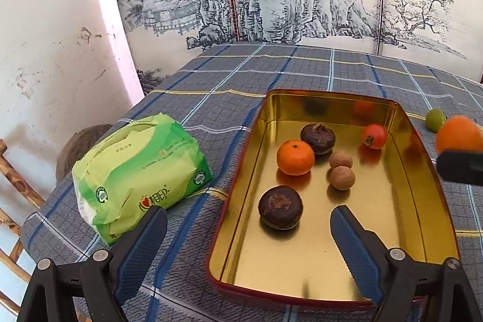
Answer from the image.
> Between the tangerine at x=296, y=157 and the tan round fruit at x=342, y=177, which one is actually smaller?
the tan round fruit
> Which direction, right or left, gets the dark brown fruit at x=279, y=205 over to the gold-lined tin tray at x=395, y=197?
right
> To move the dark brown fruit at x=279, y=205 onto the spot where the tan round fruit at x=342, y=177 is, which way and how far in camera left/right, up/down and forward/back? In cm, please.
right: 6.4 cm / up: 1.8 cm / forward: 2.1 cm
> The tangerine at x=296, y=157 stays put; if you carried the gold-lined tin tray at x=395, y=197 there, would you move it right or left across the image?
left
